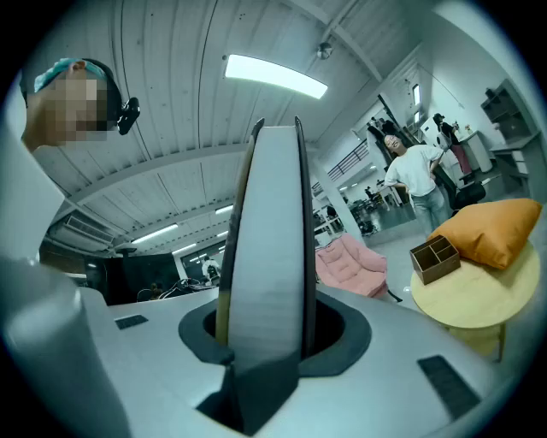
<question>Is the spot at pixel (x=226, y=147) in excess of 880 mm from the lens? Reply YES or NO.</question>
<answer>YES</answer>
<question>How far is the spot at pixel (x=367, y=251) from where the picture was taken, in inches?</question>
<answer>approximately 48.0 in</answer>
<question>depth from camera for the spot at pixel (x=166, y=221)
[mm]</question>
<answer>approximately 2684 mm</answer>
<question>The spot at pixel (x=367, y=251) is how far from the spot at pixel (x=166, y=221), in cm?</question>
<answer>approximately 401.9 cm</answer>
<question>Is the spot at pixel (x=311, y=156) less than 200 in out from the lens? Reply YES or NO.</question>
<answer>YES</answer>
